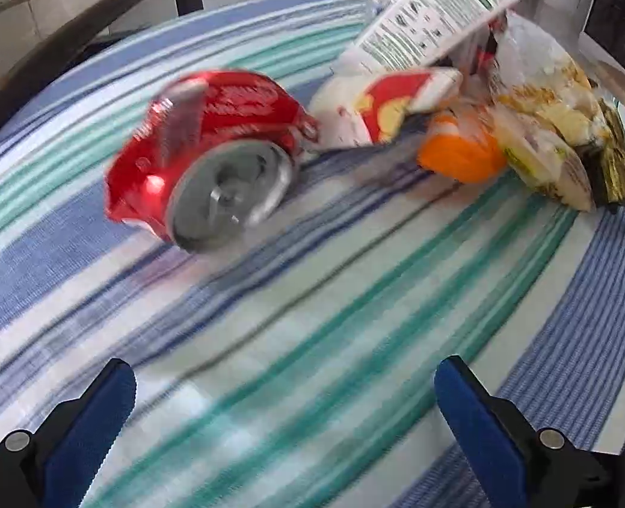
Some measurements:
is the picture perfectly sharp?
no, it looks a bit soft and blurry.
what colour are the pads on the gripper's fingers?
dark blue
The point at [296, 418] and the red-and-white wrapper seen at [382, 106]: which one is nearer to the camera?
the point at [296, 418]
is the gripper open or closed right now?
it's open, with a wide gap between the two fingers.
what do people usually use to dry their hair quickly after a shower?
a hair dryer
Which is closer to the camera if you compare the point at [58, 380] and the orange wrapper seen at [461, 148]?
the point at [58, 380]
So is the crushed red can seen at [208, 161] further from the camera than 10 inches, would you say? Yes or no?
no
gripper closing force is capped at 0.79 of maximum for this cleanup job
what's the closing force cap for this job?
0.79 of maximum
